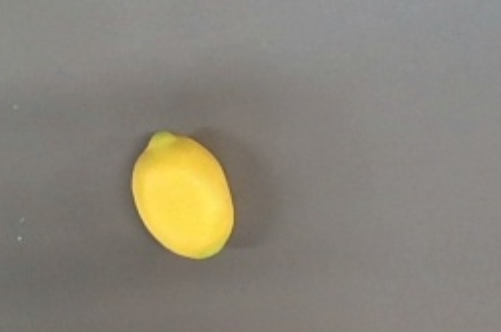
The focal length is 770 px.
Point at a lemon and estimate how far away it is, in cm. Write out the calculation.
Position in the image: (181, 190)
Opposite edges: (183, 137), (183, 255)
Size in pixels = 255 − 137 = 118 px
Actual size ≈ 8.0 cm
Distance = focal length × actual size / size in pixels = 770 × 8.0 / 118 = 52.2 cm
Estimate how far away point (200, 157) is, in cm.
51.2
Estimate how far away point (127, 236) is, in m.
0.57
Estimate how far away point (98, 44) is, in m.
0.52
